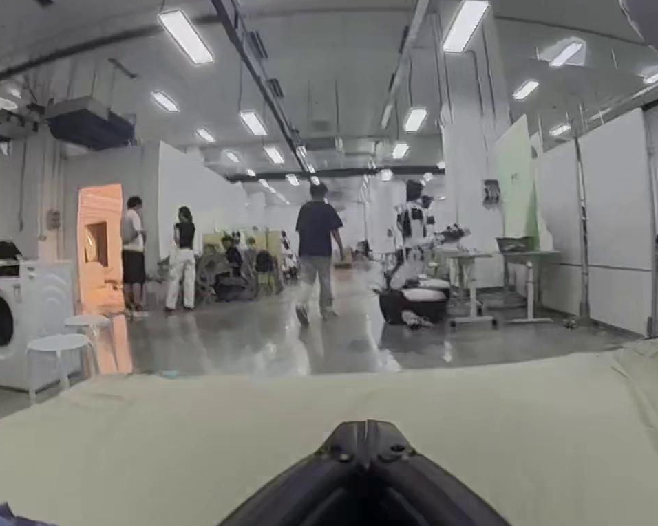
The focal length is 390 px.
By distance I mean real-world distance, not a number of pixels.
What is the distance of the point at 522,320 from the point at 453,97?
4.299 m

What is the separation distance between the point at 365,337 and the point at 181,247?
3.671 meters

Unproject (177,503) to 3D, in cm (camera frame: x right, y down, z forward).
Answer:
(-21.8, 33.3, 45.6)

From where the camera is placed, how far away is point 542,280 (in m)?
4.132

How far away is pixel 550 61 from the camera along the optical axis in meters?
6.648

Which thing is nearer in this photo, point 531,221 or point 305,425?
point 305,425

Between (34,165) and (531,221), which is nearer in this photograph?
(531,221)

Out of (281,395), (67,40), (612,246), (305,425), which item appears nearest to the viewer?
(305,425)

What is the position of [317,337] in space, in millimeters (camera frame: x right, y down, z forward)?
(-120, 750, 3906)

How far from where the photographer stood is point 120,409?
80.8 centimetres

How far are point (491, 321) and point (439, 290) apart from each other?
74.2cm

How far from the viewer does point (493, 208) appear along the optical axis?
5973mm

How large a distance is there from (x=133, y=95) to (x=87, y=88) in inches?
40.76

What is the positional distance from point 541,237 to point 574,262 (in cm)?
42.7

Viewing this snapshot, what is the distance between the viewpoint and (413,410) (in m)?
0.772

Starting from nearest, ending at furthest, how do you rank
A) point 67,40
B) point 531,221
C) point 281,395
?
point 281,395 → point 531,221 → point 67,40

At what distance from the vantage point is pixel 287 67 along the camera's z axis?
780.6cm

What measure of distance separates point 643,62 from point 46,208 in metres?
13.064

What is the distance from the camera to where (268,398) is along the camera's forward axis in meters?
0.895

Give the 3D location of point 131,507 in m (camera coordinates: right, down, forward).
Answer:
(-0.281, 0.337, 0.434)

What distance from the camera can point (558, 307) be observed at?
12.324 feet

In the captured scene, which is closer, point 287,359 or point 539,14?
point 287,359

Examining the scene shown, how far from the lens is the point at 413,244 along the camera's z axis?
4.104m
